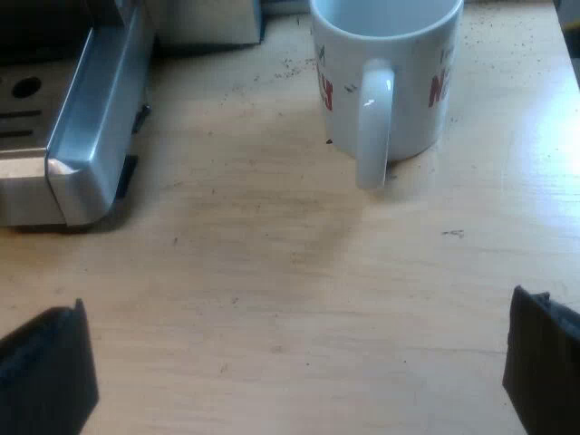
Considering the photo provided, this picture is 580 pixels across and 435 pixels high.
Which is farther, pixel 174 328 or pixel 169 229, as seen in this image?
pixel 169 229

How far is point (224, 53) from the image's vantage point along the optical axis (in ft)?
1.411

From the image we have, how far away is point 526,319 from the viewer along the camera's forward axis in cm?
9.9

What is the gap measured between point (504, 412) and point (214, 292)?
162 millimetres

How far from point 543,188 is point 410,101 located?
0.314 ft

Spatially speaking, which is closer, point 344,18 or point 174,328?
point 174,328

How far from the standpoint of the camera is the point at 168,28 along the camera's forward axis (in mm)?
419

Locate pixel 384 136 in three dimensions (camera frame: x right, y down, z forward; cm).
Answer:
(4.4, -4.6, 28.1)

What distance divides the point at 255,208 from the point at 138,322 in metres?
0.096

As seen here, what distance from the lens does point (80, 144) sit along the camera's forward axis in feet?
1.044

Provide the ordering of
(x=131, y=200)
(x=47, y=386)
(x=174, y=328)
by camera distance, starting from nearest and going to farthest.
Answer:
(x=47, y=386)
(x=174, y=328)
(x=131, y=200)

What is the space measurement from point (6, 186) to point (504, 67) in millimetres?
326

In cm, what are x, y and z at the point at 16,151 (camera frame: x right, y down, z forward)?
(-15.9, -4.3, 31.6)

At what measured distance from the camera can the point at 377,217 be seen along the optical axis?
33.0 cm

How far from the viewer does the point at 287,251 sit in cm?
32.4

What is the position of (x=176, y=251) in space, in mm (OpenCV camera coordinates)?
(-74, 15, 335)

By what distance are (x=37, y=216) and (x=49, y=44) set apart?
0.122m

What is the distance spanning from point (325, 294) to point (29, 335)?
229 mm

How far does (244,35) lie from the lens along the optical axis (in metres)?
0.423

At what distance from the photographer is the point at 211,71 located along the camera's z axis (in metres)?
0.421

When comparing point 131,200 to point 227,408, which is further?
point 131,200

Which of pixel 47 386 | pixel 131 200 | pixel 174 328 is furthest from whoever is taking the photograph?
pixel 131 200

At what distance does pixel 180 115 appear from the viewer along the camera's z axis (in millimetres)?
399
